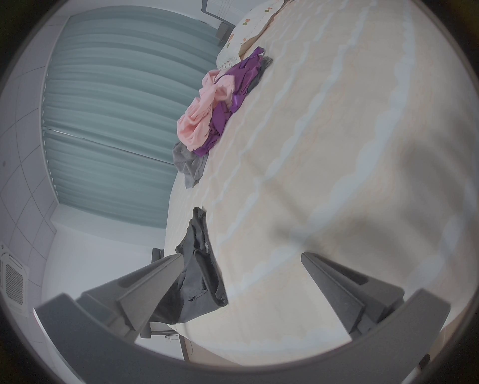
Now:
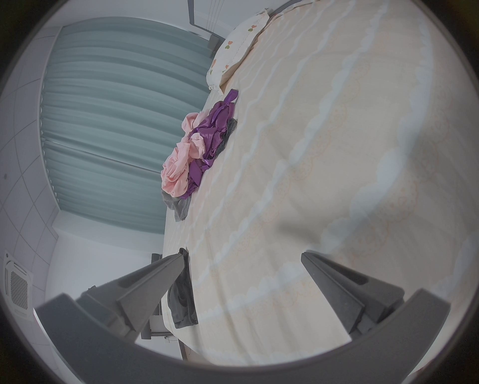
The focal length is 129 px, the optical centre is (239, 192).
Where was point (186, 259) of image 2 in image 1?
[202, 219]
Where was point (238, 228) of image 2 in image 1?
[307, 108]
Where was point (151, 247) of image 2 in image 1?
[152, 242]
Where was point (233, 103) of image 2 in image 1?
[261, 55]
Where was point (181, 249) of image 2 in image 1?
[196, 209]
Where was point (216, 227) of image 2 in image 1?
[262, 138]
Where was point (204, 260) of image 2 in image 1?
[241, 193]
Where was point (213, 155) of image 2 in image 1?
[245, 92]
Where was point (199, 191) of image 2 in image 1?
[223, 137]
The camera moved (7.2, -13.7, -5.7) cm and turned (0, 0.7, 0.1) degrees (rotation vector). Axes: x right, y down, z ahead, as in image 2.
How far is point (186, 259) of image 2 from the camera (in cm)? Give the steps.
Same point in image 1: (202, 219)
Lens distortion: too large to triangulate
Estimated depth ≈ 34.1 cm
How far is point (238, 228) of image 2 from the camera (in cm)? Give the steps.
Same point in image 1: (307, 108)
Lens distortion: too large to triangulate
Estimated depth ≈ 17.0 cm
